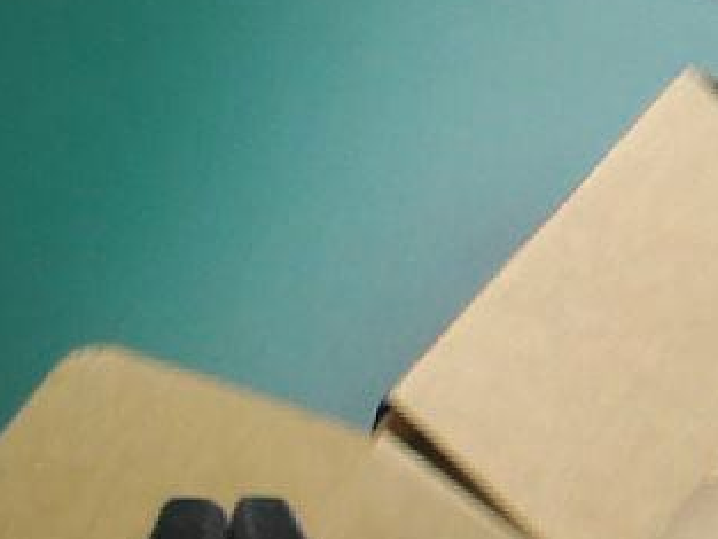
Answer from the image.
* **sensor-to-spot at [108, 319] distance:** 0.49 meters.
* **sensor-to-spot at [138, 297] distance:** 0.49 meters.
* **sensor-to-spot at [196, 361] distance:** 0.48 meters.
